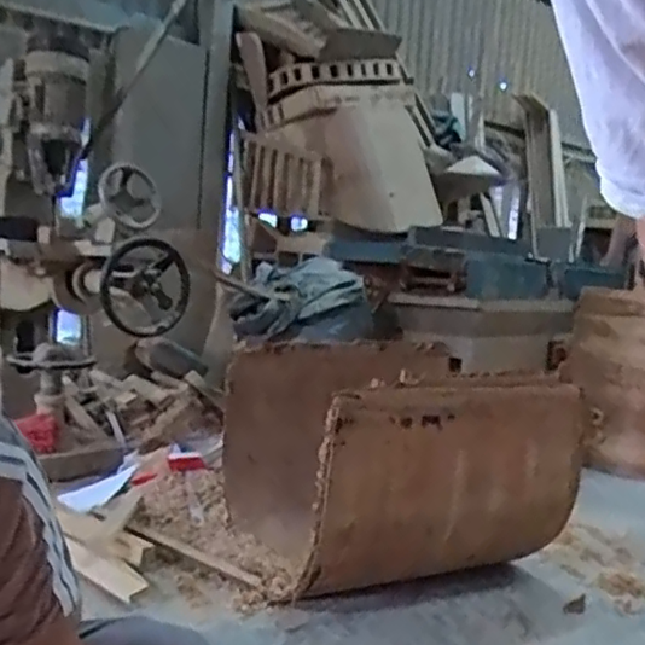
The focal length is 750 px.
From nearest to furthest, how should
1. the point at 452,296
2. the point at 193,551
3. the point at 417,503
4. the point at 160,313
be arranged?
the point at 417,503, the point at 193,551, the point at 160,313, the point at 452,296

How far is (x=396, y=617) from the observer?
60.08 inches

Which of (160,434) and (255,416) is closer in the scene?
(255,416)

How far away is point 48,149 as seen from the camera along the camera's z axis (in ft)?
7.599

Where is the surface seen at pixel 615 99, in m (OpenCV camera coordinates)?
(0.128, -0.098, 0.331)

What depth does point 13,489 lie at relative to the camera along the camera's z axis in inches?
22.25

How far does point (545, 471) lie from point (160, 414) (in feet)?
4.730

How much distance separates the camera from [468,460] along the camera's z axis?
5.063 ft

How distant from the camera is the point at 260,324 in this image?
2524mm

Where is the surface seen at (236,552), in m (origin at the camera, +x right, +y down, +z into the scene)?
(-0.196, 0.524, 1.706)

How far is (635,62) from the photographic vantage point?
0.306 meters

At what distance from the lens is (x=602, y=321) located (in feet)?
9.101

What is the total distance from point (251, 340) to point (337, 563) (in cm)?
129.5

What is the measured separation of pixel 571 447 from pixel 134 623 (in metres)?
1.130

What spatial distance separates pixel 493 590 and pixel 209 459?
801 mm

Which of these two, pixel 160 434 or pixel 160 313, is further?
pixel 160 434

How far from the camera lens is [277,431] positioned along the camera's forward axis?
1902 mm

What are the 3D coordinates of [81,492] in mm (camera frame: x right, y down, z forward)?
(-665, 468, 2074)

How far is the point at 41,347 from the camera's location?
2312mm

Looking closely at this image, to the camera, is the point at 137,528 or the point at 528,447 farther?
the point at 137,528

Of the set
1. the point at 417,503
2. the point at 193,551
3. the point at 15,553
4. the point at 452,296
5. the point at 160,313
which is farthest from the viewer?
the point at 452,296

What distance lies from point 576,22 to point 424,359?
1.878 m

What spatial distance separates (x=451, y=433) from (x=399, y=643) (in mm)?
415
